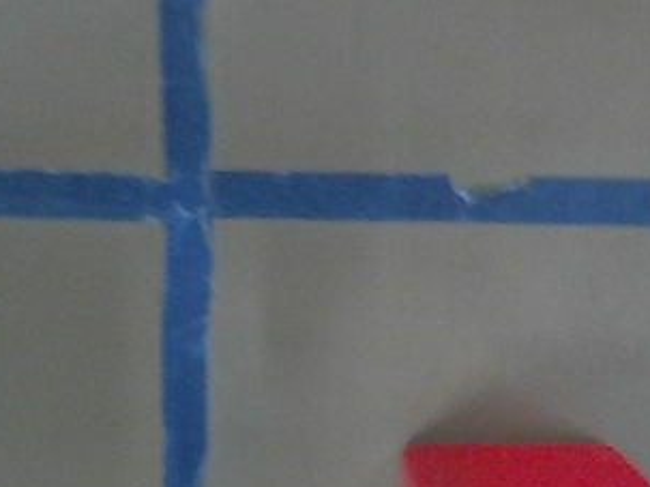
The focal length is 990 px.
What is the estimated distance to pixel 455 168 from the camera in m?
0.207

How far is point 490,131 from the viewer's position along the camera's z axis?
0.206m

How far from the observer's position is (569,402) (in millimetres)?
219

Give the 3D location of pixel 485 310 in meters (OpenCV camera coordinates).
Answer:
(0.034, 0.014, 0.213)

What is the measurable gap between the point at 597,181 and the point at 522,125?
0.020m

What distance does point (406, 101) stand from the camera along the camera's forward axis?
0.670 ft

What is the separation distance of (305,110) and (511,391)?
0.247 feet

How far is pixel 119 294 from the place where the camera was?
0.677 ft

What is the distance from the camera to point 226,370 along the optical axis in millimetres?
211

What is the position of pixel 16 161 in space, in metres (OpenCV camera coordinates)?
(-0.062, -0.016, 0.200)

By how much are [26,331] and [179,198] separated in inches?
1.69

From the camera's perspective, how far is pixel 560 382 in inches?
8.58

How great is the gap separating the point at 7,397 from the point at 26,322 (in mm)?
17

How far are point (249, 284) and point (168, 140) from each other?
0.034 meters

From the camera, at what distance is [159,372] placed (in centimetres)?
21.0

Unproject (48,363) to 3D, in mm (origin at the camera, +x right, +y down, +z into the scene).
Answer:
(-59, 25, 208)

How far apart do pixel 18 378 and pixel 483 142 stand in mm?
109

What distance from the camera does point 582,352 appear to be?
21.7 centimetres
